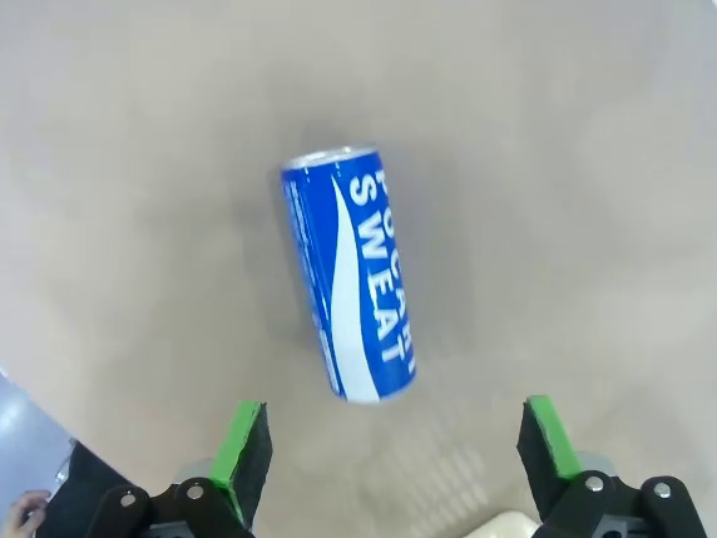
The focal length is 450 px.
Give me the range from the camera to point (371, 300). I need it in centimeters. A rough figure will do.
Its depth is about 22 centimeters.
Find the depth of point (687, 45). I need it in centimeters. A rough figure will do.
20 centimeters.
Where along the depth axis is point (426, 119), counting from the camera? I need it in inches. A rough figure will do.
The depth is 9 inches.
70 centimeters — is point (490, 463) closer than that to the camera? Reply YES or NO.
YES
